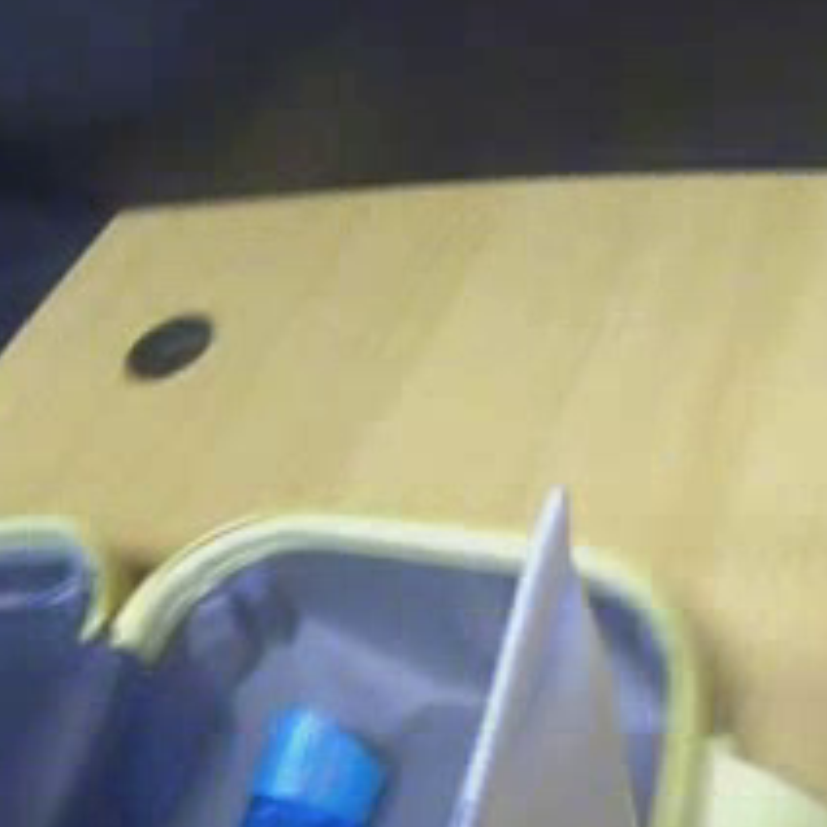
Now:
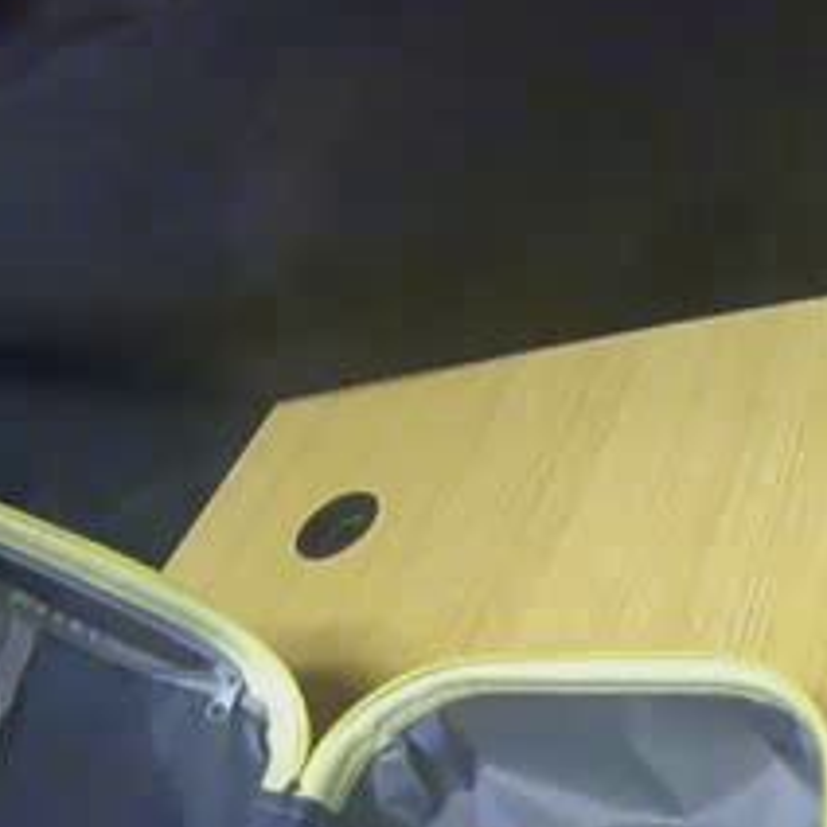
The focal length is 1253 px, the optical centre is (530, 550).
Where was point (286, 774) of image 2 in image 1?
[101, 620]
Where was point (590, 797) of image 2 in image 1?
[414, 669]
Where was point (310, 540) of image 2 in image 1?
[139, 360]
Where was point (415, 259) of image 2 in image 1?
[290, 90]
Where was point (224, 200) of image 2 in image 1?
[101, 10]
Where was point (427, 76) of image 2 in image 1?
out of view
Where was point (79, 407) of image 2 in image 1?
out of view
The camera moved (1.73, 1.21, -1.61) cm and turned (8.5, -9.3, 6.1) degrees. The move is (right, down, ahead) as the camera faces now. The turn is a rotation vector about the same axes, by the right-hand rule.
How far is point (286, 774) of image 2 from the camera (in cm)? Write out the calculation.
In image 1: (101, 620)
Lens distortion: too large to triangulate
Depth by eye ≈ 45.3 cm
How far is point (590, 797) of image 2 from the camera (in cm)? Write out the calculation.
In image 1: (414, 669)
Lens distortion: too large to triangulate
Depth by eye ≈ 45.3 cm
